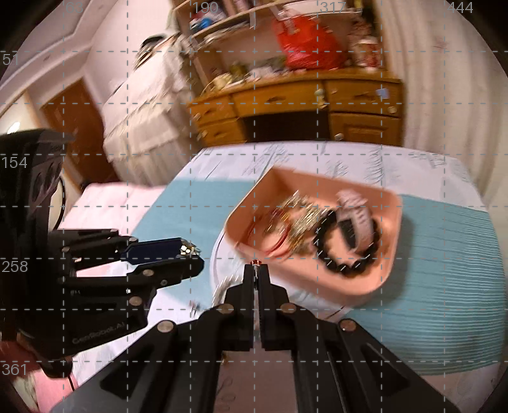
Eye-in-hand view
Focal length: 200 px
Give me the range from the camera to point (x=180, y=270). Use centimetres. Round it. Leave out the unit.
12
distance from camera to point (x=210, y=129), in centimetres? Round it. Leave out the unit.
110
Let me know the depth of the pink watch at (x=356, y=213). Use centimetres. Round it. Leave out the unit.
16
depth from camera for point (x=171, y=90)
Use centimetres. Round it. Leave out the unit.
102
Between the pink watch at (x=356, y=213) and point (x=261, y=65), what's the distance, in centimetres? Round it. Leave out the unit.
145
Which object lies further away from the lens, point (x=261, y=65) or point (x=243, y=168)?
point (x=261, y=65)
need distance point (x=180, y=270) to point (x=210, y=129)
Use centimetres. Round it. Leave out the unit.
117
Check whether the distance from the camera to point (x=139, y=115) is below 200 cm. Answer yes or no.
Yes.
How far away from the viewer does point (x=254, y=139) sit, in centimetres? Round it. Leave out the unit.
112
